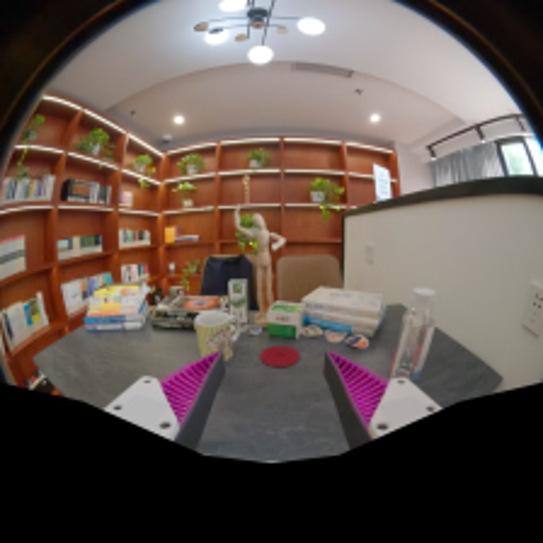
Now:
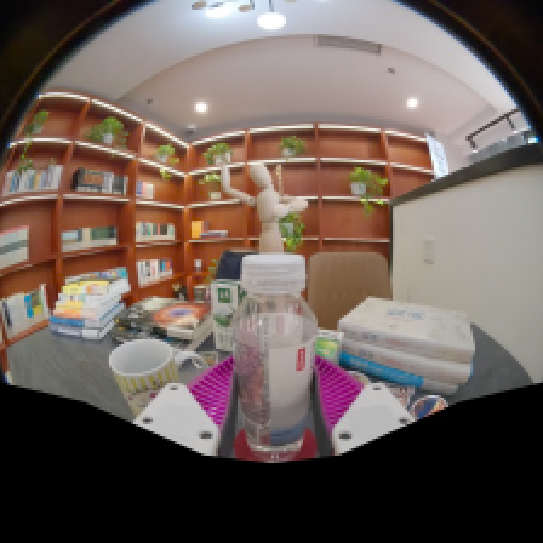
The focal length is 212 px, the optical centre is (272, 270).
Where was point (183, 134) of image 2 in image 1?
[158, 144]
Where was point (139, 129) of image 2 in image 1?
[122, 140]
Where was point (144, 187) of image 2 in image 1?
[124, 196]
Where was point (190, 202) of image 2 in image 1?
[164, 209]
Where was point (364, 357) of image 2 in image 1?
[317, 317]
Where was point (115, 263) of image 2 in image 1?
[100, 268]
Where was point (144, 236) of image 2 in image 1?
[125, 242]
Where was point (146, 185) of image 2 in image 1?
[126, 194]
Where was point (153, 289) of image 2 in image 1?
hidden
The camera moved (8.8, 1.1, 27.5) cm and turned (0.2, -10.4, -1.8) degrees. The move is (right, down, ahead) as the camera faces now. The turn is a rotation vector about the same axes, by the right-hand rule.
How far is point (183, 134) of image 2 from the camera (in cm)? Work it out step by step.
Match in image 1: (158, 144)
Lens distortion: too large to triangulate
Depth ≈ 217.0 cm
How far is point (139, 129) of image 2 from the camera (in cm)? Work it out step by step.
Match in image 1: (122, 140)
Lens distortion: too large to triangulate
Depth ≈ 143.7 cm
